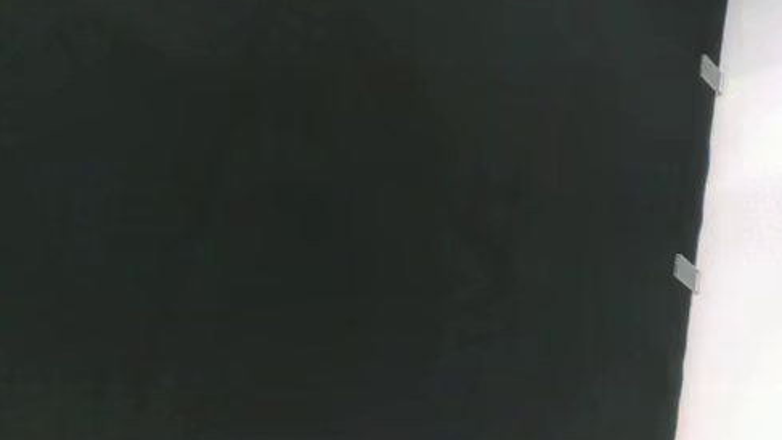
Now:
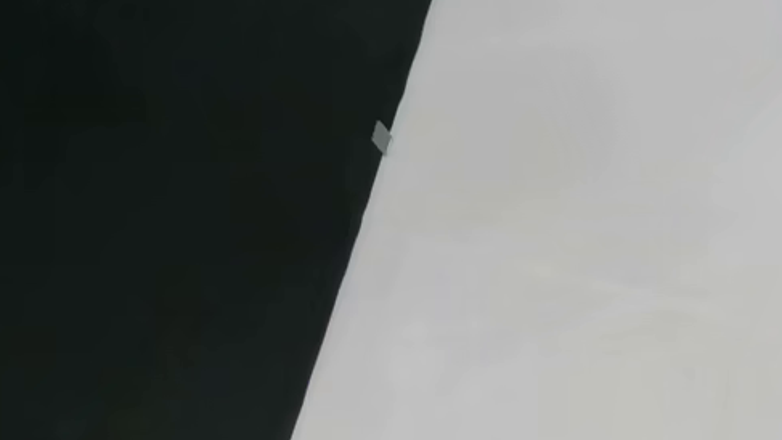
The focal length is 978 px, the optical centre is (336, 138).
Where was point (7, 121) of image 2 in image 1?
[251, 279]
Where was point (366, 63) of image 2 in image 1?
[648, 190]
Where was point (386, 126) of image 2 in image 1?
[688, 259]
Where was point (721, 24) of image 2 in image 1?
out of view
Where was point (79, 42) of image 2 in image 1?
[314, 193]
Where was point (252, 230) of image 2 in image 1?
[548, 387]
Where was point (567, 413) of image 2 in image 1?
out of view
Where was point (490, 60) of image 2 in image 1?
out of view
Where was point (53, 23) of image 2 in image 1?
[285, 175]
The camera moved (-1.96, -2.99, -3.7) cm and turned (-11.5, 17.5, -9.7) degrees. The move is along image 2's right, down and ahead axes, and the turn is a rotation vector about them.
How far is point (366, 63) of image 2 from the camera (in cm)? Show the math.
Match in image 1: (648, 190)
Lens distortion: small
With the camera's turn undone = (648, 190) rotated by (11.5, -17.5, 9.7) degrees = (344, 19)
Disparity in y = 19 - 63 = -44 px
Pixels from centre = 19 - 138 = -119 px
Depth = (focal length * move down - pixels from centre * move ahead) / disparity = (978 * (-2.99) - (-119) * (-3.7)) / (-44) = (-2924.22 - 440.3) / (-44) = -3364.52 / (-44) = 76.5 cm
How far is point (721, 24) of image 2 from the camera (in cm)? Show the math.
Match in image 1: out of view, so can't triangulate
Depth by eye ≈ 76.8 cm
